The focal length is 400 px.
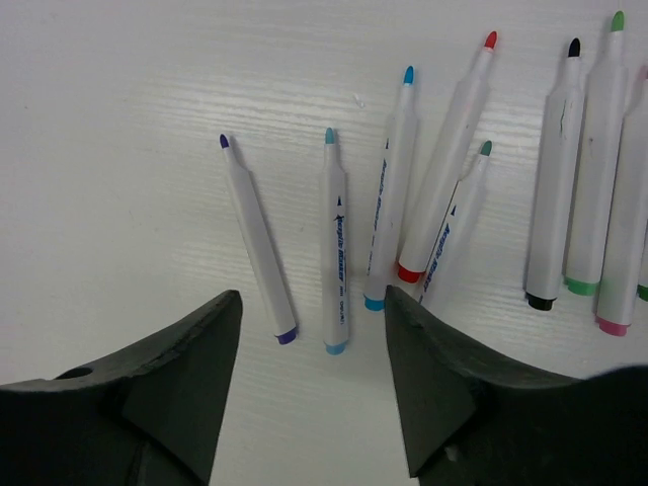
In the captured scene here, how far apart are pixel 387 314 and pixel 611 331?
108mm

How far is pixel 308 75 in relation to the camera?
7.30 inches

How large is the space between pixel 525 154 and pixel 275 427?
0.644 ft

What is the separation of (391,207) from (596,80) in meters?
0.09

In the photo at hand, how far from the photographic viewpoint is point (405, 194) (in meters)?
0.18

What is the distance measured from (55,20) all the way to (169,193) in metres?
0.11

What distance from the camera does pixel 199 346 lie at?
0.10 metres

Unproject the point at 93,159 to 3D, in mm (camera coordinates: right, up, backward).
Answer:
(-130, 48, -222)

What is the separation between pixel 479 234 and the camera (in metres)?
0.18

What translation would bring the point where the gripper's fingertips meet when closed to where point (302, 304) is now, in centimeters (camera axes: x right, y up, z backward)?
(-0.7, -1.2, -6.3)

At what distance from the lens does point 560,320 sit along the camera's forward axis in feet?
0.60

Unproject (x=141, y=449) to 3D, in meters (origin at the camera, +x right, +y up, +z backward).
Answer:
(-0.033, -0.036, -0.070)

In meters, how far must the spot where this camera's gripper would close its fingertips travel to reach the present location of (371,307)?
0.06

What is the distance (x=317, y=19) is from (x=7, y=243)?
0.23 meters

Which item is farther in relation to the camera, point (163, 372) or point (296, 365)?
point (296, 365)

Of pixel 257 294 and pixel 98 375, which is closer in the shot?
pixel 98 375

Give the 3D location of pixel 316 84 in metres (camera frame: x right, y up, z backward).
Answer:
(-0.004, 0.075, -0.186)

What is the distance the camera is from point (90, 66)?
8.25 inches

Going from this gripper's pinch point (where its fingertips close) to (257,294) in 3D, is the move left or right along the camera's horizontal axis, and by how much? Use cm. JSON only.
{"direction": "left", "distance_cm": 3.2}

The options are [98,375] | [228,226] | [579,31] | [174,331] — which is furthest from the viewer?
[228,226]

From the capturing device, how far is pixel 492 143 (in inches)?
6.83

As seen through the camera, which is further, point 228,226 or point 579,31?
point 228,226

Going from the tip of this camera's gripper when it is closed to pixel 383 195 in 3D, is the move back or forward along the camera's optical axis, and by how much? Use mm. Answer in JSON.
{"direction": "forward", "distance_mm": 33}

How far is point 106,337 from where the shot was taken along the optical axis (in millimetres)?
248

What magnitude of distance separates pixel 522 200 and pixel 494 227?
0.054 ft

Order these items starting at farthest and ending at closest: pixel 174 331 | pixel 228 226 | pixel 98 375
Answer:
1. pixel 228 226
2. pixel 174 331
3. pixel 98 375

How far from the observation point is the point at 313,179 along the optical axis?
0.643 feet
